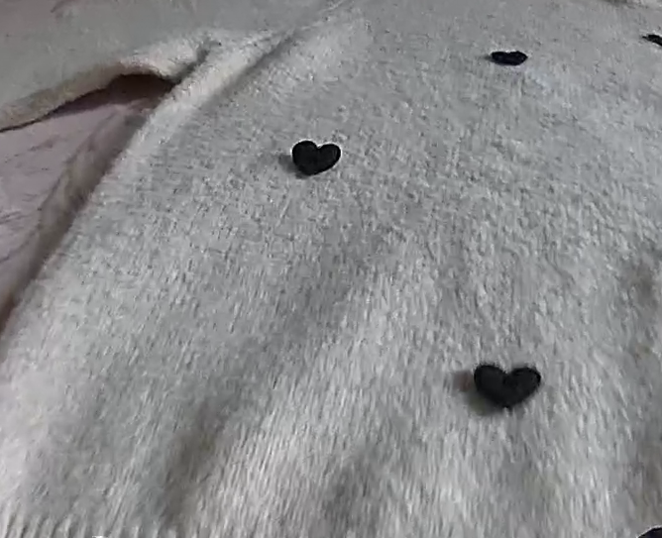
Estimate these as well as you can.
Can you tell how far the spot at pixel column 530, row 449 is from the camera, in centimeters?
Approx. 15.6 centimeters
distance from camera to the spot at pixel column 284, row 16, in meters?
Approx. 0.367 meters
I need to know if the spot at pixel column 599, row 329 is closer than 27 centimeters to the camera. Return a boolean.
True
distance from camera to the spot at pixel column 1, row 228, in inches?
Approx. 10.0 inches
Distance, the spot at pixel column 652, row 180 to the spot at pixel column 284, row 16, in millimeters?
Approx. 245 millimeters
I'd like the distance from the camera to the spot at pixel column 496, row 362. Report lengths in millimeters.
Approx. 178 millimeters
